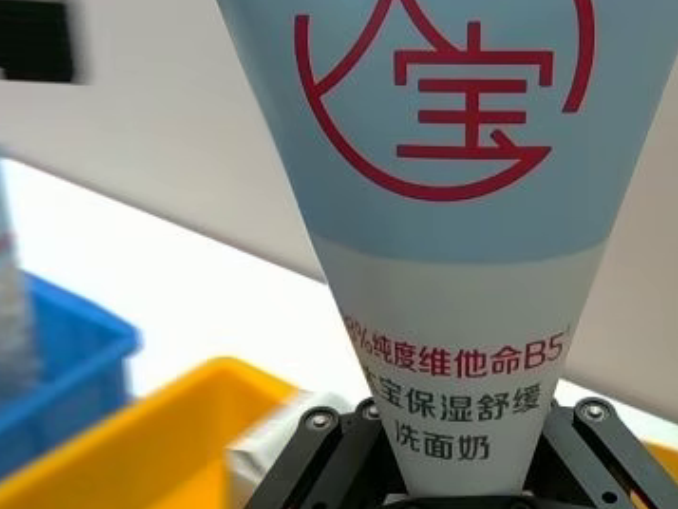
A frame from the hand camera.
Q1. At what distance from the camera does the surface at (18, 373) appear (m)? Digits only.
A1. 0.445

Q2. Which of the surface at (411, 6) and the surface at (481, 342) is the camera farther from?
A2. surface at (481, 342)

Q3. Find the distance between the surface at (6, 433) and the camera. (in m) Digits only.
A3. 0.387

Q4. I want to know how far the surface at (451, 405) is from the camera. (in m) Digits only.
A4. 0.110

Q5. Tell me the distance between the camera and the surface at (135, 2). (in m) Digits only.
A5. 0.625

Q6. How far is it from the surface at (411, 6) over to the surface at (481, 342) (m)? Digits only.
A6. 0.046

